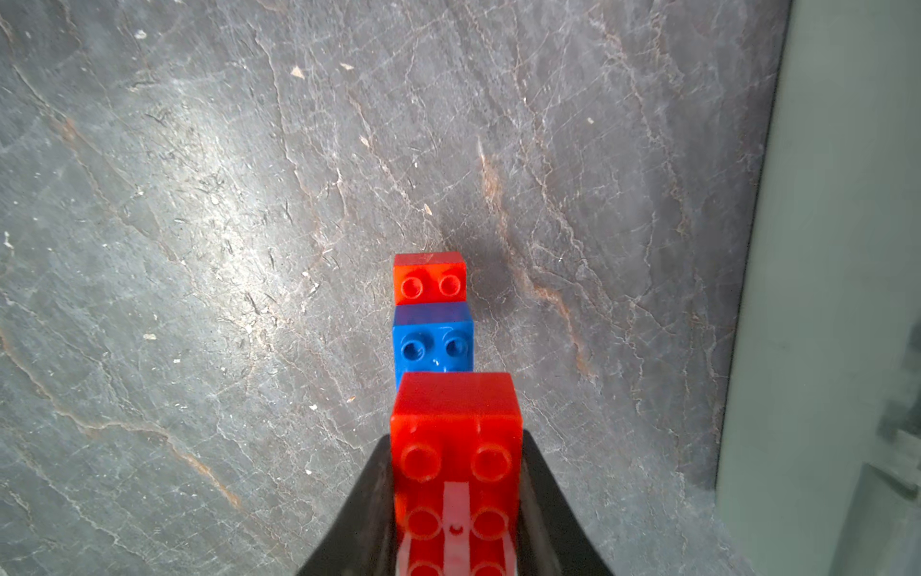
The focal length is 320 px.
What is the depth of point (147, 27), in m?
0.146
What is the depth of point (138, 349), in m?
0.190
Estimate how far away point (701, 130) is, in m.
0.193
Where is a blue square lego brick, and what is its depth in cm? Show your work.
Position in the image: (433, 329)
Edges: (393, 346), (473, 341)
Span in pixels = sqrt((473 - 393)**2 + (346 - 341)**2) = 80 px
True span ~ 3.2 cm
Distance = focal length * true span / span in pixels = 320 * 3.2 / 80 = 12.8 cm
